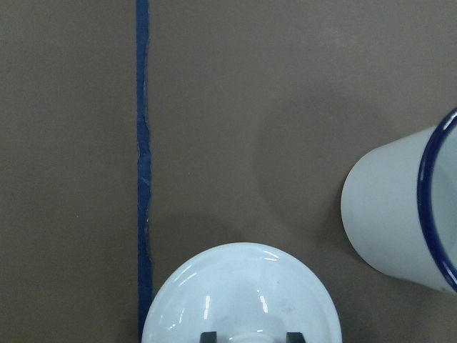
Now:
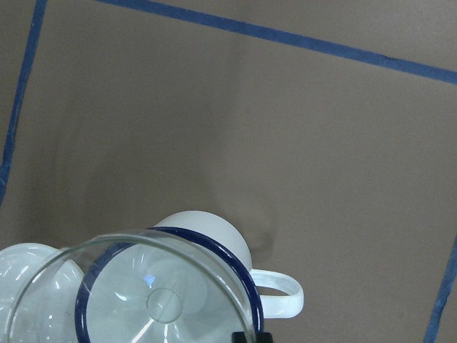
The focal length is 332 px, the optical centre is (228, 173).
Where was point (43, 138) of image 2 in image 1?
[187, 112]
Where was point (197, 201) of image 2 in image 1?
[381, 134]
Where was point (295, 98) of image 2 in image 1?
[434, 11]
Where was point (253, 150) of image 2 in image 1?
[415, 68]
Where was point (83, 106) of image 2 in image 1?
[226, 65]
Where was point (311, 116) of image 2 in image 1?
[454, 24]
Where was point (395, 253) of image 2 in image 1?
out of view
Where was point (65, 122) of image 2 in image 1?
[210, 87]
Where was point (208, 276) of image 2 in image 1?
out of view
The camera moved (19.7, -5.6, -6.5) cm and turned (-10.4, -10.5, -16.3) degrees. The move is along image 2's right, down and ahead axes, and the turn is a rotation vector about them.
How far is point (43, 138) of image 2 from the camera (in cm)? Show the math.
In image 1: (187, 112)
Lens distortion: small
Corrected for the turn = (187, 112) rotated by (10.4, 10.5, 16.3) degrees = (276, 47)
Parallax in x = 276 - 43 = 233 px
Pixels from centre = 276 - 228 = 48 px
Depth = (focal length * move right - pixels from centre * move ahead) / parallax = (332 * 19.7 - 48 * (-6.5)) / 233 = (6540.4 - (-312)) / 233 = 6852.4 / 233 = 29.4 cm
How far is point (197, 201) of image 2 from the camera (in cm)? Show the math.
In image 1: (381, 134)
Lens distortion: small
Corrected for the turn = (381, 134) rotated by (10.4, 10.5, 16.3) degrees = (483, 125)
Parallax in x = 483 - 197 = 286 px
Pixels from centre = 483 - 228 = 255 px
Depth = (focal length * move right - pixels from centre * move ahead) / parallax = (332 * 19.7 - 255 * (-6.5)) / 286 = (6540.4 - (-1657.5)) / 286 = 8197.9 / 286 = 28.7 cm
